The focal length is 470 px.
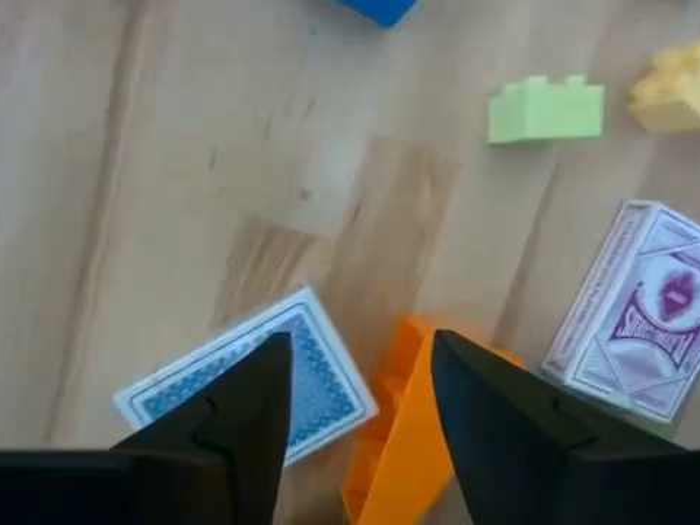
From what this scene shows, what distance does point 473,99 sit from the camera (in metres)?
0.21

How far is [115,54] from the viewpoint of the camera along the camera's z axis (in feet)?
0.58

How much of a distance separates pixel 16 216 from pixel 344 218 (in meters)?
0.13

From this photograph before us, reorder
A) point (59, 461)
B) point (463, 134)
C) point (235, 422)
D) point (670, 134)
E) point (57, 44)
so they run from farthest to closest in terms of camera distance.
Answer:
point (670, 134) > point (463, 134) > point (57, 44) > point (235, 422) > point (59, 461)

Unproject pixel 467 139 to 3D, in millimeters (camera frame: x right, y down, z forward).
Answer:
(51, -54, 212)

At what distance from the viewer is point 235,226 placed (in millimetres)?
197

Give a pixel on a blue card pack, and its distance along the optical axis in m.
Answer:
(323, 382), 0.198 m

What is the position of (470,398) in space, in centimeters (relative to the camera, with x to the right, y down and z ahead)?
(2.1, 2.4, 8.5)

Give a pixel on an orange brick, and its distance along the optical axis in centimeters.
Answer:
(404, 430), 19.3 centimeters

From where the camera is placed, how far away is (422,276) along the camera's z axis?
21.9cm

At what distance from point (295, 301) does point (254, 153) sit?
6.3 centimetres

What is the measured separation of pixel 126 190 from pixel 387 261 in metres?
0.11

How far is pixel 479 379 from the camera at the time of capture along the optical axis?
0.08m

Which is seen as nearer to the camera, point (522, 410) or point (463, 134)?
point (522, 410)

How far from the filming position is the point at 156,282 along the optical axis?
0.638ft

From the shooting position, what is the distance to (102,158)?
0.597ft

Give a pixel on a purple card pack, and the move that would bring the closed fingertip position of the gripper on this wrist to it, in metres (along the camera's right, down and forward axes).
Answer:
(652,309), offset (0.135, 0.002, 0.114)

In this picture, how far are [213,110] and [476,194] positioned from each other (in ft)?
0.39

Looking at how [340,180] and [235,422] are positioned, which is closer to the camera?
[235,422]

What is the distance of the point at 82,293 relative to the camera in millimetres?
189
